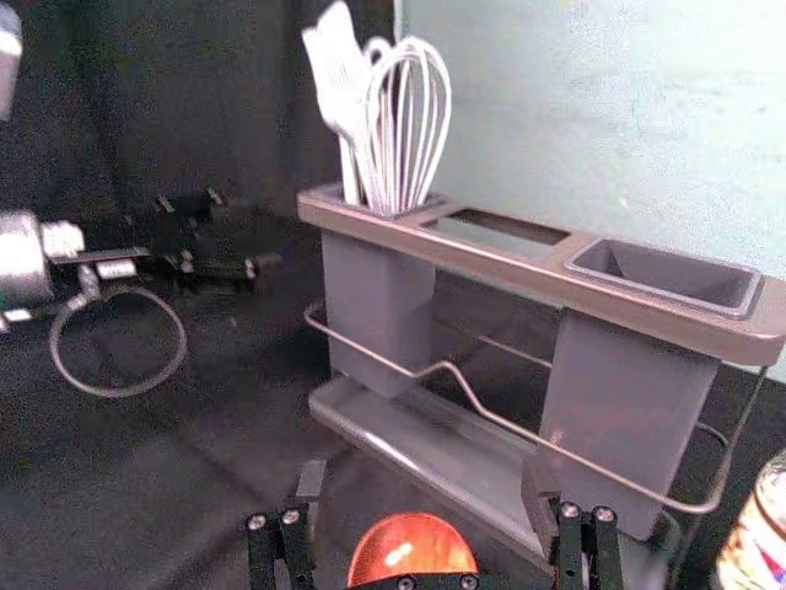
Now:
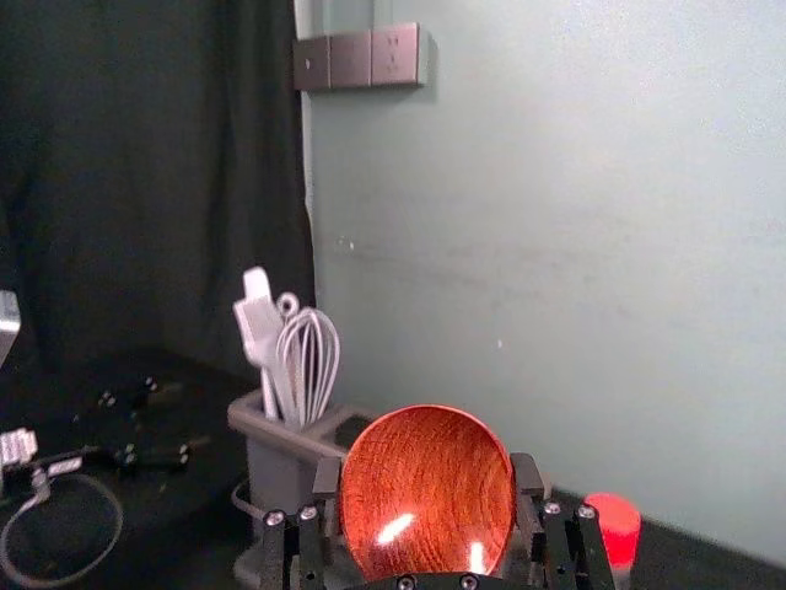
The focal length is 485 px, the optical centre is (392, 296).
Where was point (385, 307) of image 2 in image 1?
[482, 160]
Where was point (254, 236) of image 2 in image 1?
hidden
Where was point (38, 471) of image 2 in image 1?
[87, 270]
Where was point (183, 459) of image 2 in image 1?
[249, 274]
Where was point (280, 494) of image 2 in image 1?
[365, 311]
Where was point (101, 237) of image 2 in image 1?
[168, 62]
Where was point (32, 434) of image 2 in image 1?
[77, 229]
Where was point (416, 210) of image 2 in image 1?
[532, 30]
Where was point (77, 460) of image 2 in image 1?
[130, 264]
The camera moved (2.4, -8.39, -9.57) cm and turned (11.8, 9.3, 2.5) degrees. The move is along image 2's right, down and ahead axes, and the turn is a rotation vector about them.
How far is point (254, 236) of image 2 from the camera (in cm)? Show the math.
Same point in image 1: hidden, so can't triangulate
Estimated depth ≈ 95.6 cm
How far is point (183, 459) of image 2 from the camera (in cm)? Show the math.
Same point in image 1: (249, 274)
Lens distortion: small
Corrected for the turn = (249, 274) rotated by (-11.8, -9.3, -2.5) degrees = (157, 385)
Shift in y = 385 − 459 = -74 px
Pixels from centre = 385 − 296 = 89 px
Depth = (focal length × move down − pixels from centre × move ahead) / shift = (485 × (-8.39) − 89 × (-9.57)) / (-74) = (-4069.15 − (-851.73)) / (-74) = -3217.42 / (-74) = 43.5 cm
